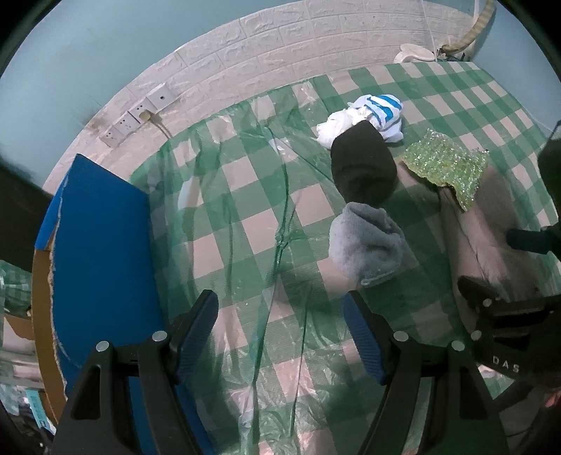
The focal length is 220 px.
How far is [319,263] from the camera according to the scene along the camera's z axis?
0.168m

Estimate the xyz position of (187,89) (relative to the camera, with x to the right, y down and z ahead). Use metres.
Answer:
(-0.290, -0.466, 0.520)

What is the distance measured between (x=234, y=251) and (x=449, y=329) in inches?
7.66

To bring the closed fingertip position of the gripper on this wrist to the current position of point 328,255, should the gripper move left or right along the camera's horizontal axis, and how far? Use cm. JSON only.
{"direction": "right", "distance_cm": 3.9}

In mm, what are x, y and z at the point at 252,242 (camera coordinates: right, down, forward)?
(-23, 5, 182)

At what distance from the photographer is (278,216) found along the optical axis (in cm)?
18.7

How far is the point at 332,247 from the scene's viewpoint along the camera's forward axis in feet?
0.461

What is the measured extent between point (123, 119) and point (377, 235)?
0.810m

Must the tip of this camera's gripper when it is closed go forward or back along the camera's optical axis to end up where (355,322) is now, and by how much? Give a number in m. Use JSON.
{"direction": "back", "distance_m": 0.037}

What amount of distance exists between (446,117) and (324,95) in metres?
0.159

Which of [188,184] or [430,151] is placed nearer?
[430,151]

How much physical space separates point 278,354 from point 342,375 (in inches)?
2.05

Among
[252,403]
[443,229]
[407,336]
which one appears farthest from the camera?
[443,229]

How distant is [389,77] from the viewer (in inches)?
7.70

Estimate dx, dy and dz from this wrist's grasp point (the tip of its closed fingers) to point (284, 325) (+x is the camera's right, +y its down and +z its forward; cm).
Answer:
(0.5, 3.4, 2.4)

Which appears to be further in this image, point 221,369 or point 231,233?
point 231,233

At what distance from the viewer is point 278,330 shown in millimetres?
154

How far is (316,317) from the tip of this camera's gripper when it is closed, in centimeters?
4.6

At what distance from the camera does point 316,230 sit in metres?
0.177

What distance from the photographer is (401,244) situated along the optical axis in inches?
4.80

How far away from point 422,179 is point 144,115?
0.768m

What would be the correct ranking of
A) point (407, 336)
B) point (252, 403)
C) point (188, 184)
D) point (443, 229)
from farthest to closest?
point (188, 184)
point (443, 229)
point (252, 403)
point (407, 336)

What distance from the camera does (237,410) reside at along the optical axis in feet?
0.419

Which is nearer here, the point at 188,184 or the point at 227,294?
the point at 227,294

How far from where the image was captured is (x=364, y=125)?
137mm

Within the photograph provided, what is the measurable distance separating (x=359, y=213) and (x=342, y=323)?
83 mm

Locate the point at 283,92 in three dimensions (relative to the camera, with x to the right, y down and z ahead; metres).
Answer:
(0.006, -0.168, 0.212)
